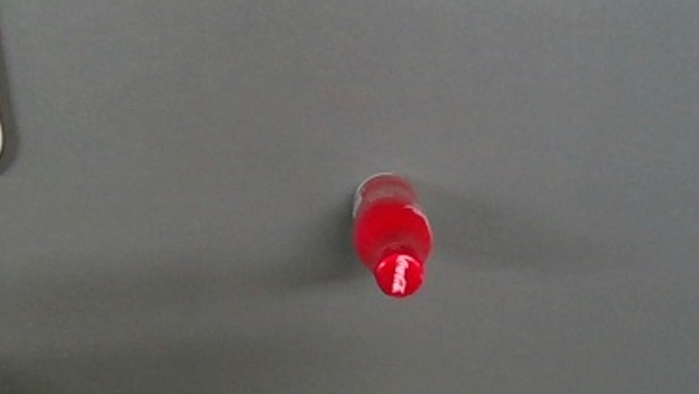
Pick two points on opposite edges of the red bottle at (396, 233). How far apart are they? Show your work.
Actual size ~ 5.0 cm
Edge pixels: (356, 251), (426, 220)
Size in pixels = sqrt((426 - 356)**2 + (251 - 220)**2) = 77 px
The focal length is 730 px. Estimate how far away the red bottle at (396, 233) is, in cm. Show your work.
Depth = focal length * actual size / size in pixels = 730 * 5.0 / 77 = 47.4 cm
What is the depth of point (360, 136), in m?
0.581
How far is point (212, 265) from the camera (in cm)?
60.6
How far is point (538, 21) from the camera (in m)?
0.559
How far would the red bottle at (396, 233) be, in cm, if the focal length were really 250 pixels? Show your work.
Depth = focal length * actual size / size in pixels = 250 * 5.0 / 77 = 16.2 cm
